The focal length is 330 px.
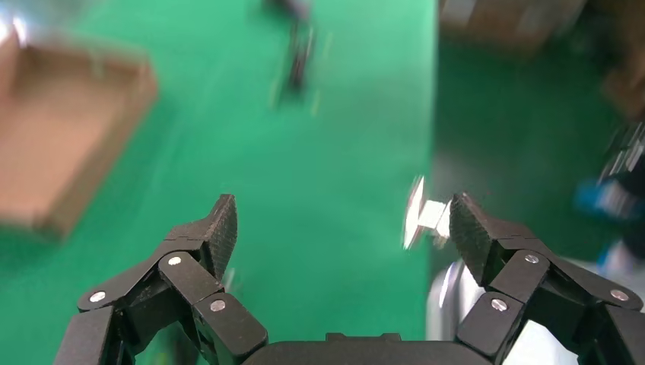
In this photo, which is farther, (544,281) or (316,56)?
(316,56)

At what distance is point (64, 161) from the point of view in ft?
1.239

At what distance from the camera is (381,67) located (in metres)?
0.451

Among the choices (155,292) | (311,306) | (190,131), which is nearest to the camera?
(155,292)

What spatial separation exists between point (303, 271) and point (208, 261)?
0.222m

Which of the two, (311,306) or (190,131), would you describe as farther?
(190,131)

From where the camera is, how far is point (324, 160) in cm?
38.0

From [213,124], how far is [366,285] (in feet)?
0.833

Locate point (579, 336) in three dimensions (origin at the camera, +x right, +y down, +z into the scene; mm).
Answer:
(76, 44, 97)

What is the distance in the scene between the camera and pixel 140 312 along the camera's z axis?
9.5 centimetres

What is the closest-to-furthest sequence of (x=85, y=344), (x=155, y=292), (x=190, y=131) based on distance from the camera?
(x=85, y=344) < (x=155, y=292) < (x=190, y=131)

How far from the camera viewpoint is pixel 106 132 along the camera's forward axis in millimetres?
369

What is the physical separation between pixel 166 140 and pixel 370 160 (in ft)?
0.776

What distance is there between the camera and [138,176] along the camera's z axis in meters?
0.362

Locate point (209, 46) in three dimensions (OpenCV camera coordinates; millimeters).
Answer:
(-156, -193, 451)

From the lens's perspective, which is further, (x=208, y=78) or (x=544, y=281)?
(x=208, y=78)

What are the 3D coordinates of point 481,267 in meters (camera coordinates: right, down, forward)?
(0.059, 0.030, 0.123)

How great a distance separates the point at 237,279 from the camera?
1.068 feet

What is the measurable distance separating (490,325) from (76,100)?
50.9 centimetres

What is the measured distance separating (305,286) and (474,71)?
1.414m

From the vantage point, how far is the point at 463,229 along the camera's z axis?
0.459ft

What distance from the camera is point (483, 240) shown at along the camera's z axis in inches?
4.79

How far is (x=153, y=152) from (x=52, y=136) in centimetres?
13.2
